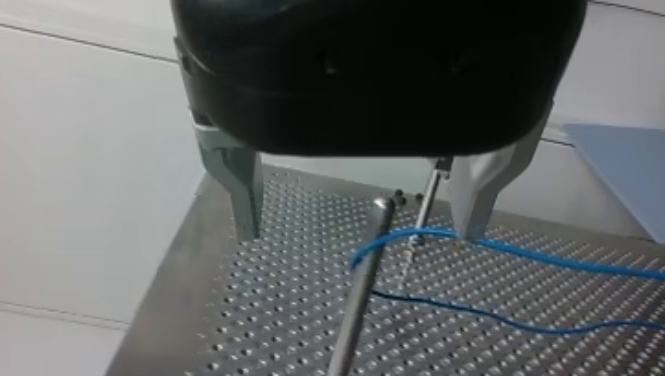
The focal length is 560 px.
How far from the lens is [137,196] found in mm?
1266

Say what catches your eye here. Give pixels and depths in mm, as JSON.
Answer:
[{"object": "thin post", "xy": [354, 310], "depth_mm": 288}]

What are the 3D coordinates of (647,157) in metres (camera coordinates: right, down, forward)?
(0.639, -0.061, 1.160)

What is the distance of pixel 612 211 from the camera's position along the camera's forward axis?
1314 millimetres

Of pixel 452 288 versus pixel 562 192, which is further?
pixel 562 192

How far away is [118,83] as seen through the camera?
3.827 feet

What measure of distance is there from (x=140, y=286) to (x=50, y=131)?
42.0 centimetres

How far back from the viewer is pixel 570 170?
1.270 metres

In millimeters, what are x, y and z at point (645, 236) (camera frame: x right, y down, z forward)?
(733, 115, 1335)

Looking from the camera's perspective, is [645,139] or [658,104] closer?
[645,139]

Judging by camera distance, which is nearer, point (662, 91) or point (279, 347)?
point (279, 347)

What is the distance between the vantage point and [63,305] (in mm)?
1369

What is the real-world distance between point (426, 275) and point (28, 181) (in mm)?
1036

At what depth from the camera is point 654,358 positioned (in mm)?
509

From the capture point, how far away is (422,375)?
412 mm

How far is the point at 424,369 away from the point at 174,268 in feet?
0.715

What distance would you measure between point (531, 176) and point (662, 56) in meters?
0.501

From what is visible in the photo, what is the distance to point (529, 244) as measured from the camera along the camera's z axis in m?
0.707
